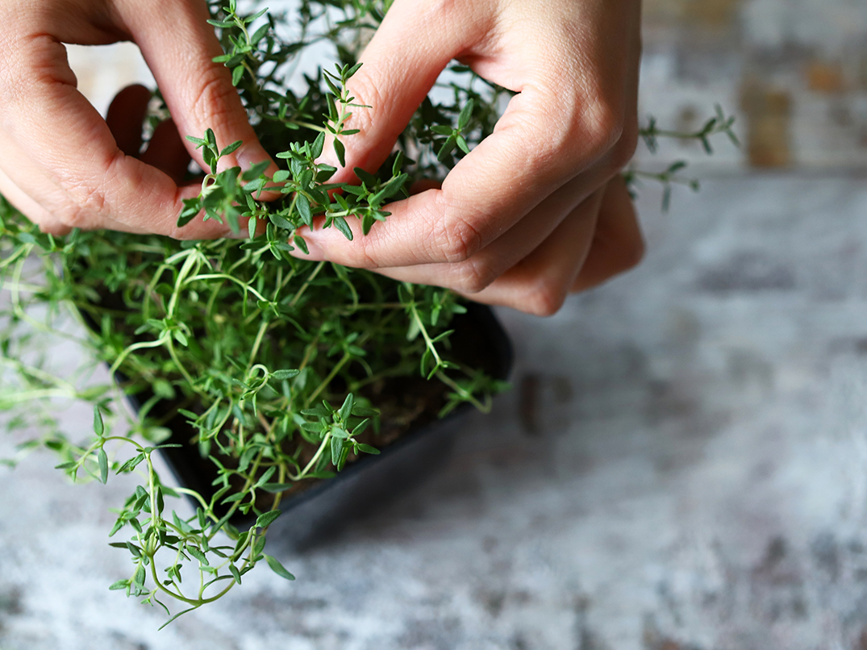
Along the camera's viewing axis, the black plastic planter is 325 millimeters out.
